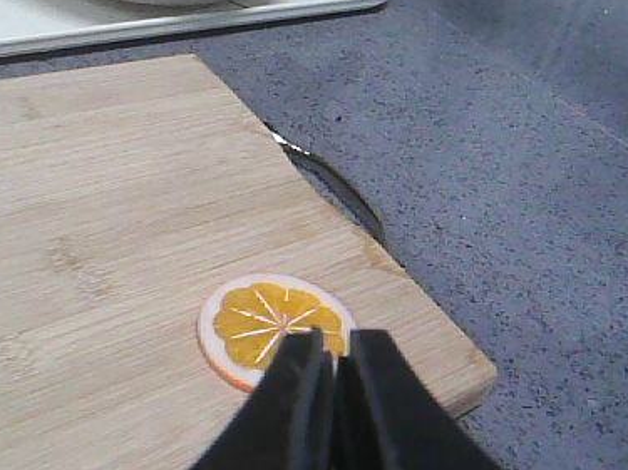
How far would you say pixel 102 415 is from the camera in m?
0.268

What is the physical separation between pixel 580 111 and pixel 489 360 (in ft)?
0.783

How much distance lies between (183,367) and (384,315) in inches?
3.14

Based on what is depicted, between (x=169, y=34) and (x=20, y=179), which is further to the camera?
(x=169, y=34)

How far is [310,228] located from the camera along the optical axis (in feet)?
1.139

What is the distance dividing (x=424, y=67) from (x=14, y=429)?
0.343m

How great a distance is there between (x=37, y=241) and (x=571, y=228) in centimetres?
25.3

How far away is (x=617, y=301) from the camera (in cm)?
37.5

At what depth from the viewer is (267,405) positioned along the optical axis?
0.100 m

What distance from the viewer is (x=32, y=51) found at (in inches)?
16.83

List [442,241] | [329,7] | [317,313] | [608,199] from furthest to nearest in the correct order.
[329,7]
[608,199]
[442,241]
[317,313]

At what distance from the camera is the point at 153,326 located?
29.6cm

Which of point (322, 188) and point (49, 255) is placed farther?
point (322, 188)

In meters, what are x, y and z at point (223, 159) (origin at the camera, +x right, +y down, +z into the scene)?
(-0.041, -0.034, 0.372)

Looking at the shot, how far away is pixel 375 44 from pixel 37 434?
1.132 ft

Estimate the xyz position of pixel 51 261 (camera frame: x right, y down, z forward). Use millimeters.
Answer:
(-98, 10, 311)

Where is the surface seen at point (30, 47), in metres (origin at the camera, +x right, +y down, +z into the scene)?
(-0.146, -0.097, 0.425)

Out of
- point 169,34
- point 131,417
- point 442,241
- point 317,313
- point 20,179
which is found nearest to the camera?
point 131,417

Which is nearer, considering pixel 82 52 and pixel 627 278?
pixel 627 278

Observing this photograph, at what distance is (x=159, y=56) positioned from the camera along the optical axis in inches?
18.03

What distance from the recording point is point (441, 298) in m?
0.353

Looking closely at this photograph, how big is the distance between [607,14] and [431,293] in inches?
15.45

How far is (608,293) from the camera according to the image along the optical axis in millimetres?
378
